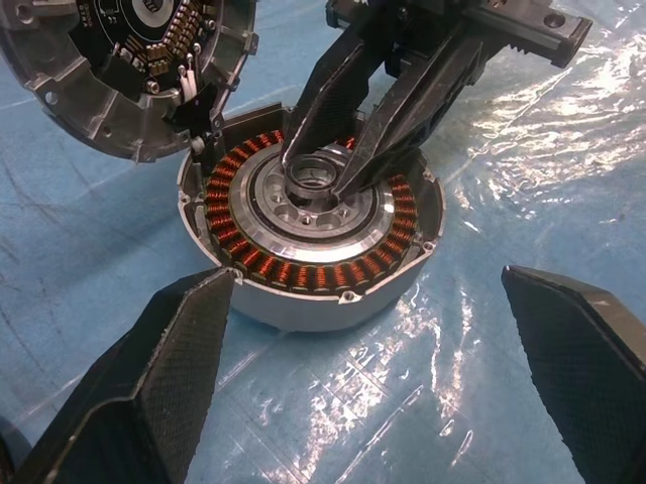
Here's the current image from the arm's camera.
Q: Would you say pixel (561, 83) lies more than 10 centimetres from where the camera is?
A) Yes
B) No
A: A
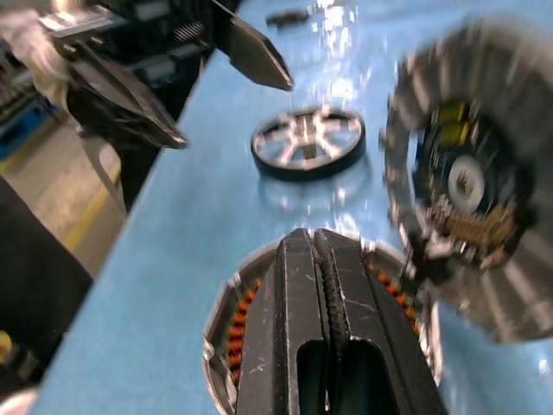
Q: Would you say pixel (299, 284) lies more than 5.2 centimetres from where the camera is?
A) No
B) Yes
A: B
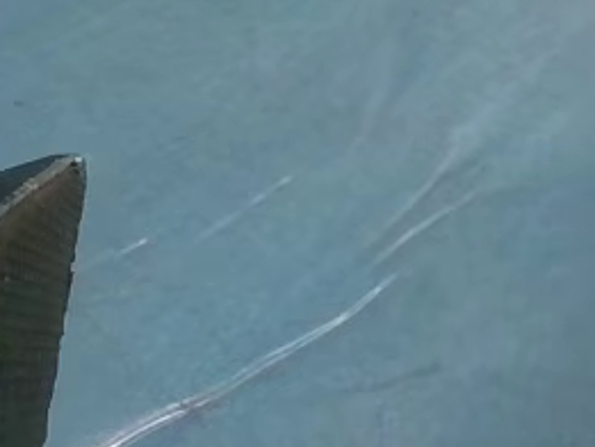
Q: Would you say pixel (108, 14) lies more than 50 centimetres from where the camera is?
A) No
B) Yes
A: A
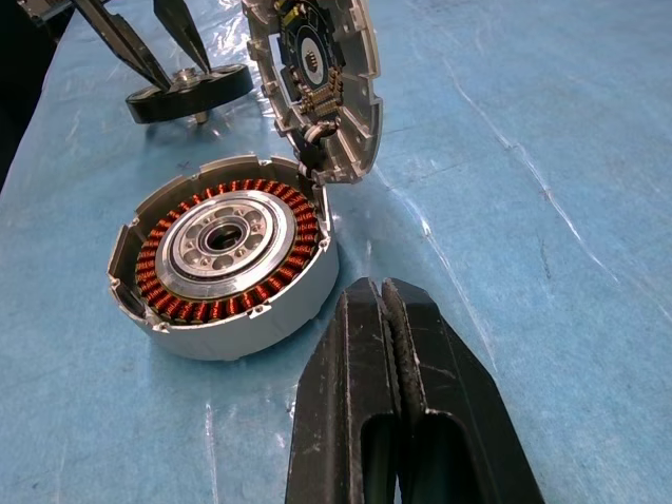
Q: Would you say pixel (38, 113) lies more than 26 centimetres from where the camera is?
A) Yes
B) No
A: A
